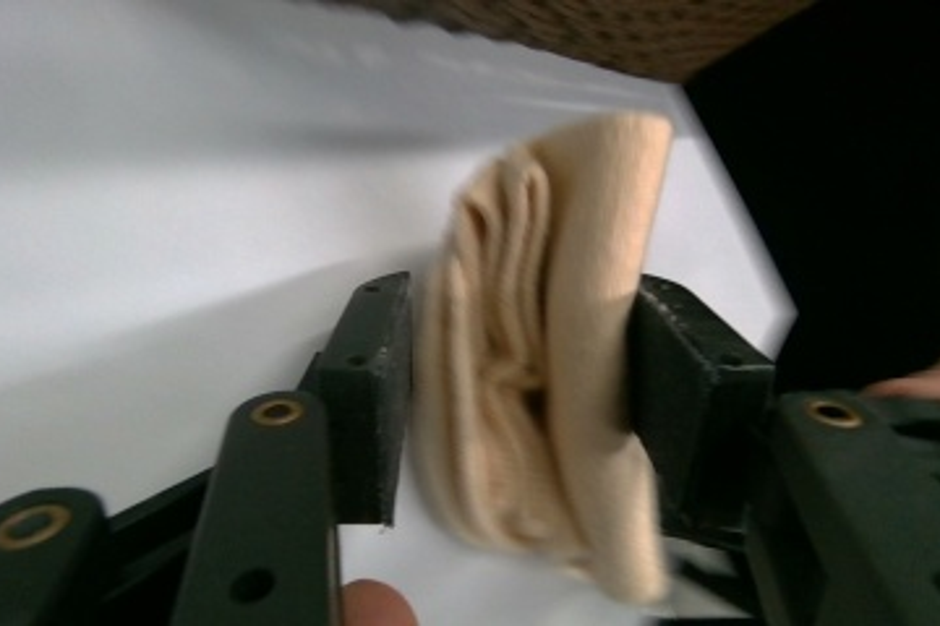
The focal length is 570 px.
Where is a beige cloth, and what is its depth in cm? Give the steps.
Position in the image: (533, 465)
Edges: (538, 550), (543, 135)
Size in pixels = √((543 - 538)² + (550 - 135)²) = 415 px
Actual size ≈ 7.7 cm
Distance = focal length × actual size / size in pixels = 570 × 7.7 / 415 = 10.6 cm
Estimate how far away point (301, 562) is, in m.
0.047
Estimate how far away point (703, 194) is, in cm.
34.7
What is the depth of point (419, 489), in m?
0.097
